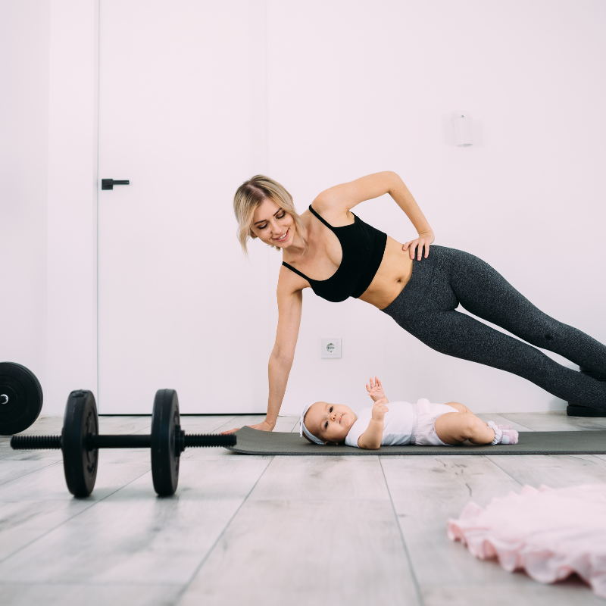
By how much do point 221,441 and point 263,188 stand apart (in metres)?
0.89

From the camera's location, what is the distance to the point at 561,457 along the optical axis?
1400mm

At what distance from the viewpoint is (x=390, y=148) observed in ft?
8.80

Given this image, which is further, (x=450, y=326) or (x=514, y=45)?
(x=514, y=45)

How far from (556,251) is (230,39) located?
2.08 metres

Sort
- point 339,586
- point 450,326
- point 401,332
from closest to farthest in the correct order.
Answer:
point 339,586 → point 450,326 → point 401,332

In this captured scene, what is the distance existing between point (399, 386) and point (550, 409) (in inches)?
31.1

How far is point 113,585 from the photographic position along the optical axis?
0.67 meters

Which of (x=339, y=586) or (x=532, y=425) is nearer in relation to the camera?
(x=339, y=586)

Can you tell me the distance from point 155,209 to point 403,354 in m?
1.53

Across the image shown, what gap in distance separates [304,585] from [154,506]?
479 millimetres

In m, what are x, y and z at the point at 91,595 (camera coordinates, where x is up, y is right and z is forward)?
(-0.37, -0.27, 0.64)

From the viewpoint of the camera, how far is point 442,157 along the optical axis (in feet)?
8.76

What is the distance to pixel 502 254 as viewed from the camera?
2635 mm

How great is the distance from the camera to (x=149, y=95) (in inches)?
109

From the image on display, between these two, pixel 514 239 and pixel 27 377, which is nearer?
pixel 27 377

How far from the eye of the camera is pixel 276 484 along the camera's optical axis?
1190 millimetres

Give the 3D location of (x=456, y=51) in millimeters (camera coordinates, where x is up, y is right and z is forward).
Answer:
(1348, 821, 2699)

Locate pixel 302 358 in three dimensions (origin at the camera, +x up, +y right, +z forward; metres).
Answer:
(-0.29, 0.00, 2.64)

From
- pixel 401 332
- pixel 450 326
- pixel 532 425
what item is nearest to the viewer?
pixel 450 326

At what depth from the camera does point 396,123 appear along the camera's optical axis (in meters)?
2.69

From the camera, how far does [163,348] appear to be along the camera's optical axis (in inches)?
106

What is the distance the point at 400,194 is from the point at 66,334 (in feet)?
6.18
